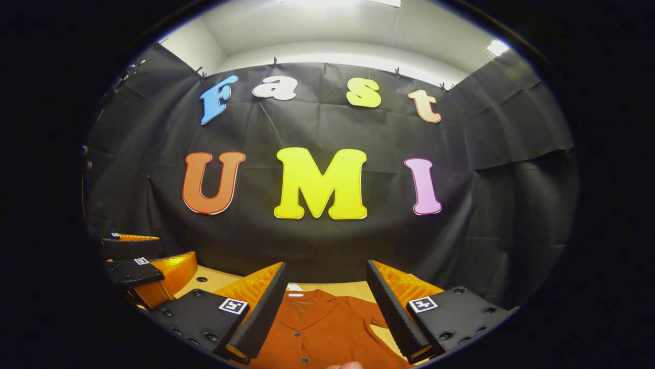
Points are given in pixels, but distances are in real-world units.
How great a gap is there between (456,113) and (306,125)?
3.660 ft

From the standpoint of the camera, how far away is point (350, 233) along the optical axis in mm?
688

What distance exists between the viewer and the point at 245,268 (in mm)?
627

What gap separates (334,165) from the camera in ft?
2.388

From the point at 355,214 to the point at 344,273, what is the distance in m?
0.329

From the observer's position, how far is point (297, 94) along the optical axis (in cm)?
78.3

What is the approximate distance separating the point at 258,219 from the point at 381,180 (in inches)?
22.52

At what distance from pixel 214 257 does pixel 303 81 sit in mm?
1156

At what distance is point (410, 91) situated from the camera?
0.906 m

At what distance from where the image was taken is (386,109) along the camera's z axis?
2.780ft

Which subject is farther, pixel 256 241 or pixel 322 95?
pixel 322 95

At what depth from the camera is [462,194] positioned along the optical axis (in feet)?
2.464

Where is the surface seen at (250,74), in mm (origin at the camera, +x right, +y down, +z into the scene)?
(-482, -787, 768)

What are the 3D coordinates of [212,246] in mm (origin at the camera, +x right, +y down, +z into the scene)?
(-532, 321, 597)

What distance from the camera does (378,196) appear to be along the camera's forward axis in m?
0.729

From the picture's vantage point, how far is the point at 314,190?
0.701m

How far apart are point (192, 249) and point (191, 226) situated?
0.139 meters

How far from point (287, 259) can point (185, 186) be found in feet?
2.062

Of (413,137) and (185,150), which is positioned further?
(413,137)

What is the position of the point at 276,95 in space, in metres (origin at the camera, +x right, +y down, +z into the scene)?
(-0.270, -0.537, 0.760)

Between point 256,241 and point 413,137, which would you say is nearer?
point 256,241
